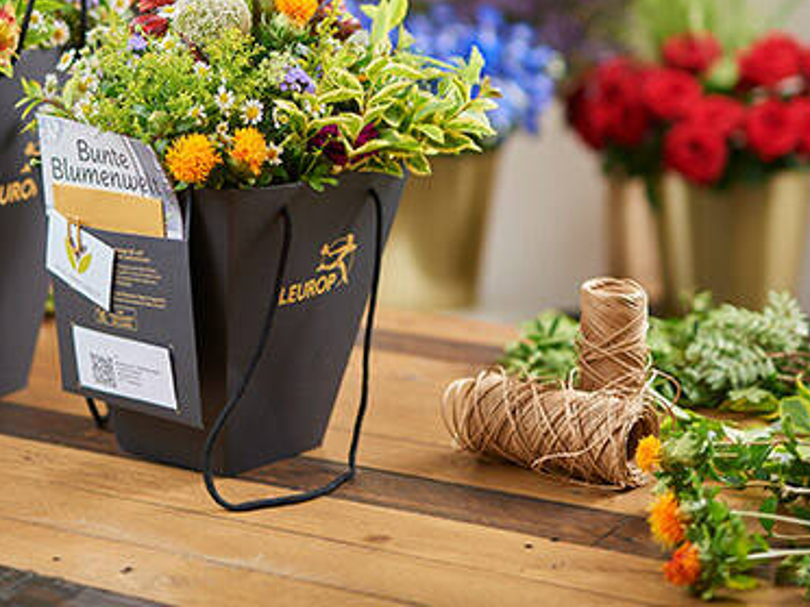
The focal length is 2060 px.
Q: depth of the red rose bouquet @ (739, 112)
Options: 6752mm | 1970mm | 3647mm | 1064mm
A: 1970mm
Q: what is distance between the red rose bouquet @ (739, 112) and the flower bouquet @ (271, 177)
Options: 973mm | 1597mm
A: 973mm
